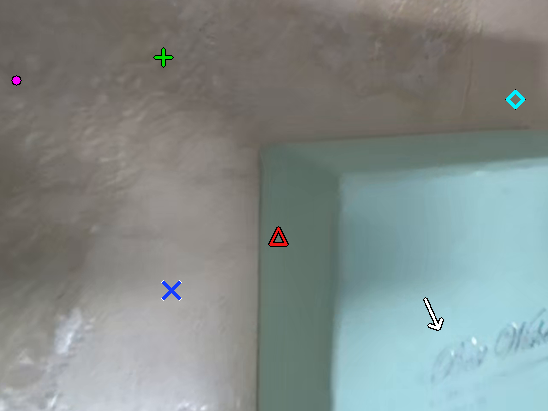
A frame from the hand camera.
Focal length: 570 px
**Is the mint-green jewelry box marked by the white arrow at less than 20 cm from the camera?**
yes

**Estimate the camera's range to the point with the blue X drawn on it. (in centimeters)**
13.2 cm

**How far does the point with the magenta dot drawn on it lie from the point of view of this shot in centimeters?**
11.2 cm

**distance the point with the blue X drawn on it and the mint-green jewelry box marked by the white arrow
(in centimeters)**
5.7 cm

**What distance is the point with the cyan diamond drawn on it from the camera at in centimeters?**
15.8 cm

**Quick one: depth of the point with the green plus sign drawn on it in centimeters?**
11.9 cm

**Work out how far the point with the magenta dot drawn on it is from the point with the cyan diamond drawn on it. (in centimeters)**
12.4 cm

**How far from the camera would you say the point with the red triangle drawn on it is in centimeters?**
12.8 cm

